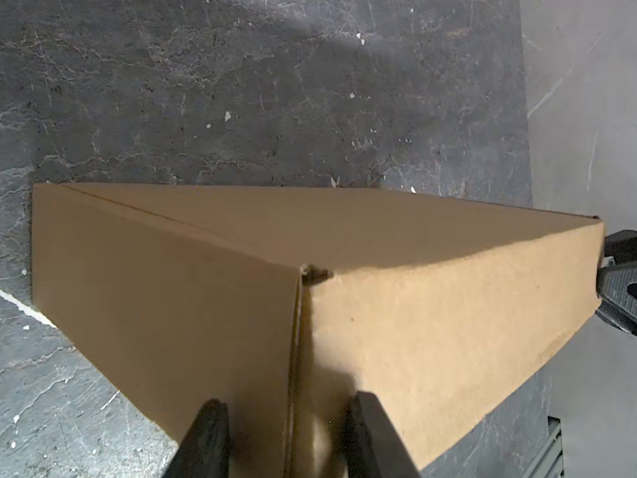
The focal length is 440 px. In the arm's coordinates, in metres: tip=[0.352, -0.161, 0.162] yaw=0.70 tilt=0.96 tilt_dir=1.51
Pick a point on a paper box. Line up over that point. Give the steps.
Paper box: at (409, 291)
Going straight down, the gripper lands at: (288, 427)
Gap right in the picture ≈ 0.023 m
Gap up in the picture ≈ 0.027 m
Picture right, in the arm's axes = (cos(yaw), sin(yaw)) = (cos(0.70), sin(0.70)) = (0.765, 0.644)
Picture up, in the arm's axes = (-sin(yaw), cos(yaw)) = (-0.644, 0.765)
Move = gap right × picture right + gap up × picture up = 0.023 × (0.765, 0.644) + 0.027 × (-0.644, 0.765) = (0.000, 0.035) m
Goal = tip + move = (0.352, -0.161) + (0.000, 0.035) = (0.352, -0.126) m
Length of the move = √(0.000² + 0.035²) = 0.035 m
Already lined up (within 0.02 m)? 0.035 ≥ 0.02, so no
